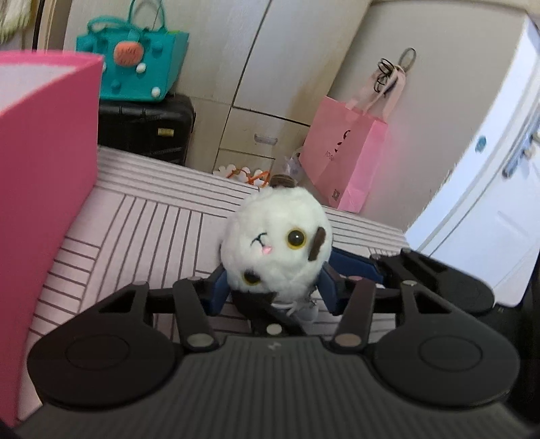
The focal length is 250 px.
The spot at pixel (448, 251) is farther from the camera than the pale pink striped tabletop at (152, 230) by 39.0 cm.
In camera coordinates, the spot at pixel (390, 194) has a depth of 57.2 cm.
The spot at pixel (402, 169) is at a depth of 54.3 cm.
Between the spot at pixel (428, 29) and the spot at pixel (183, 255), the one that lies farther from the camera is the spot at pixel (428, 29).
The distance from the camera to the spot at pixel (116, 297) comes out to 7.8 cm.
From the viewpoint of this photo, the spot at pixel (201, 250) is 18.5 cm away.
